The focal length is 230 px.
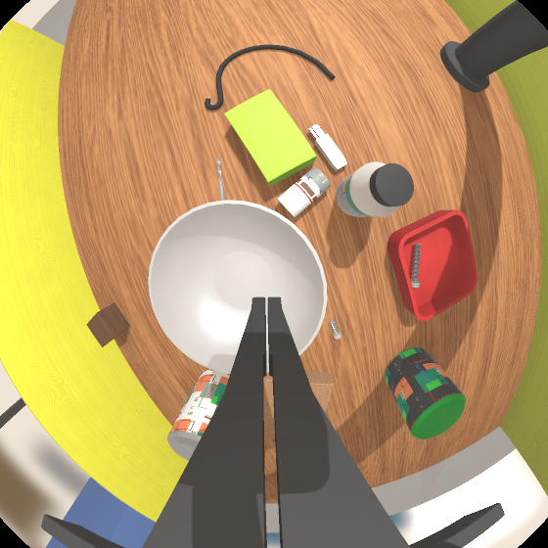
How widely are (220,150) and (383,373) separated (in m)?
0.355

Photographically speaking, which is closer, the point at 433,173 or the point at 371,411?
the point at 433,173

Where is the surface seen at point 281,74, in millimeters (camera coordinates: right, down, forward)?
(9, -232, 194)

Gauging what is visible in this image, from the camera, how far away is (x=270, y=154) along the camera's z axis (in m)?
0.193

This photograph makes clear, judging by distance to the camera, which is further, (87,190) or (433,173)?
(87,190)

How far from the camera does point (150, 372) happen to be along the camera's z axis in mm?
307

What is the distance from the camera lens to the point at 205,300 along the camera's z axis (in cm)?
25.7

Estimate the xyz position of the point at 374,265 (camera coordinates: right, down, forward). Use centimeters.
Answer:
(11.4, -0.9, 24.2)

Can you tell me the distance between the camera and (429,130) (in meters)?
0.195

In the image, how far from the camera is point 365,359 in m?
0.273

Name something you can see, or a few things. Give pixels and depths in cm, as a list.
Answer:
- battery (304, 192): 20.5 cm
- bolt (336, 331): 25.7 cm
- block (271, 137): 18.9 cm
- bowl (226, 276): 25.3 cm
- plug (328, 148): 20.5 cm
- bottle (375, 190): 13.6 cm

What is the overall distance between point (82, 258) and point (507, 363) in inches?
31.73

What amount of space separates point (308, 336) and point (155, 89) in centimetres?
35.8

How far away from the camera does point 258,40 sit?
0.592 ft

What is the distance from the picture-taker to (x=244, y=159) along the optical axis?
0.224m

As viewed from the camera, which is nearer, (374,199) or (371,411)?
(374,199)

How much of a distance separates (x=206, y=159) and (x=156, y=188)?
7.3 cm

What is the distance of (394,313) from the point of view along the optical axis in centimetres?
25.5
